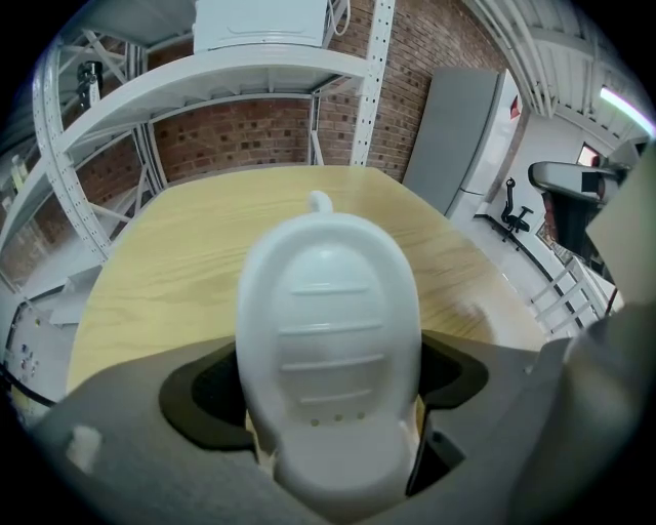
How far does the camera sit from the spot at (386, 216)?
The camera is 239 millimetres from the spot at (386, 216).
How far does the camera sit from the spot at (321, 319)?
The camera is 81 millimetres from the spot at (321, 319).
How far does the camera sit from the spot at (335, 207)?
The camera is 241 millimetres from the spot at (335, 207).
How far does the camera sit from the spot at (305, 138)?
The camera is 810 millimetres from the spot at (305, 138).
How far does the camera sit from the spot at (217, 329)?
The camera is 106 millimetres from the spot at (217, 329).
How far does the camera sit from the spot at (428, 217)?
The camera is 254 millimetres from the spot at (428, 217).
